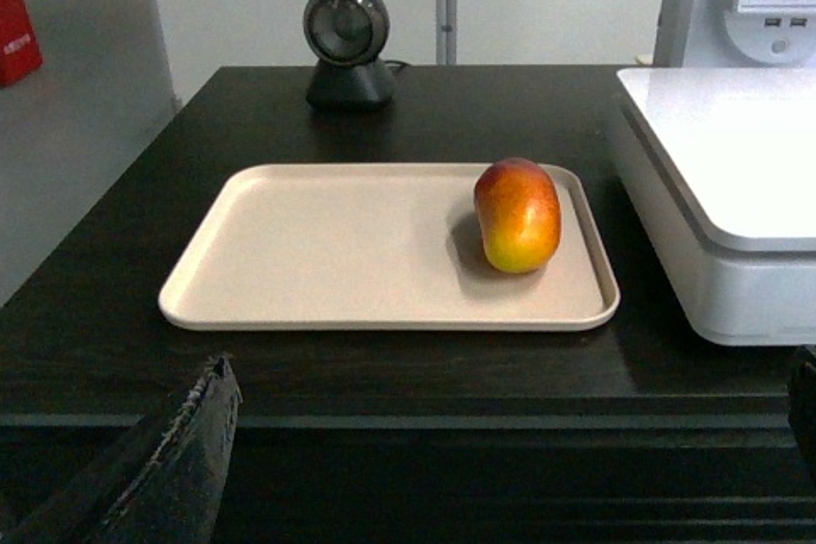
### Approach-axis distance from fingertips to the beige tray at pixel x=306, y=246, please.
approximately 36.9 cm

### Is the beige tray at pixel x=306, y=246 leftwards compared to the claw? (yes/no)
yes

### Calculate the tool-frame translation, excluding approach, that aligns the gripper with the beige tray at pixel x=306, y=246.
left by 11.6 cm; down by 21.2 cm

